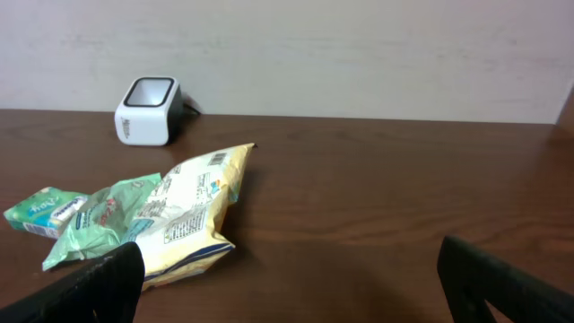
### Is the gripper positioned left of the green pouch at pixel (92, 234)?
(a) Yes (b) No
(b) No

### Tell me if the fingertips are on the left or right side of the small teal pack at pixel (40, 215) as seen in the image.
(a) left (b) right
(b) right

